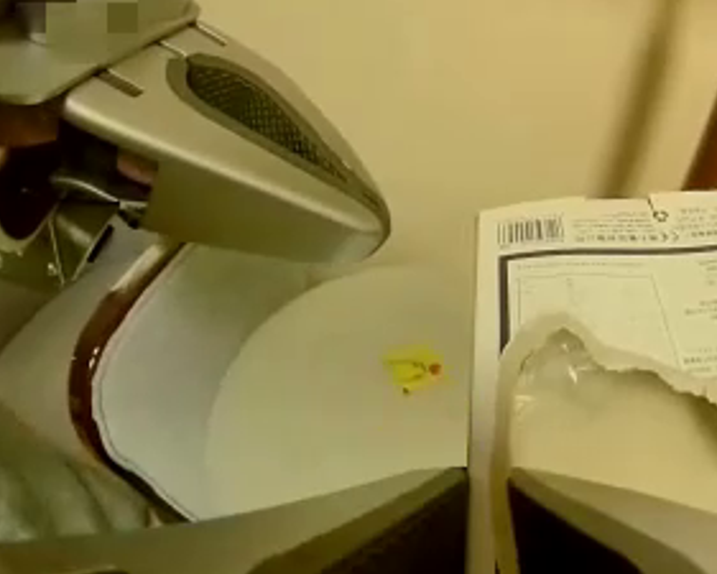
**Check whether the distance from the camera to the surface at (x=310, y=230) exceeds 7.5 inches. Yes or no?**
no

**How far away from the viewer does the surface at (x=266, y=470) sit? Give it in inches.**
15.6 inches

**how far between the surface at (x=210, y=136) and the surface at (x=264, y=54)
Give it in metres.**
0.807 metres

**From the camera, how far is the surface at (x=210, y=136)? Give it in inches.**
4.3 inches

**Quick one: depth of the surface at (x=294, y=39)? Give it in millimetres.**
718 millimetres

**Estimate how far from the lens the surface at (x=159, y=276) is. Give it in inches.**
19.7 inches

